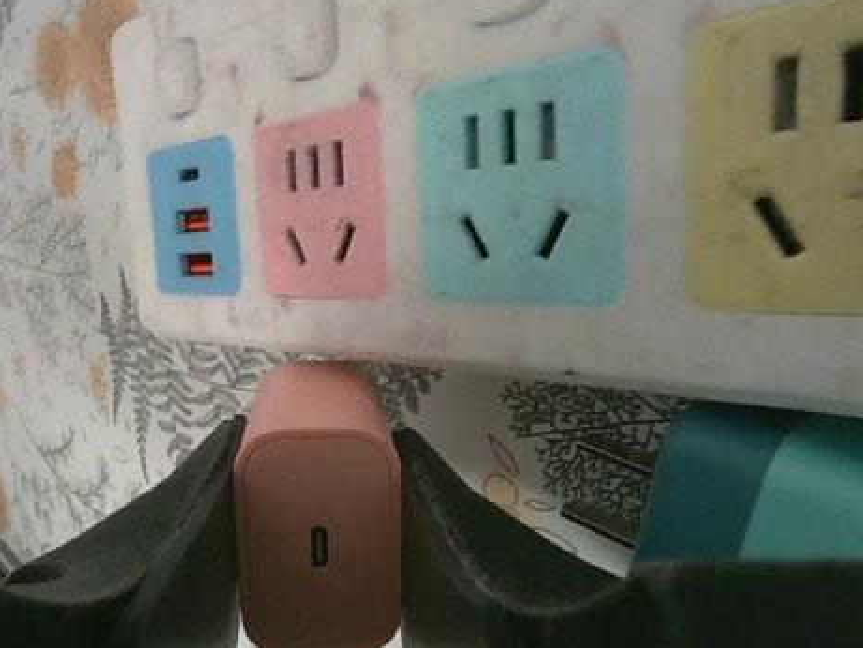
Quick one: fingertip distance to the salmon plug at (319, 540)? 0.033 meters
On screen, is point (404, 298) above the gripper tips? yes
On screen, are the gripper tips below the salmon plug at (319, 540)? no
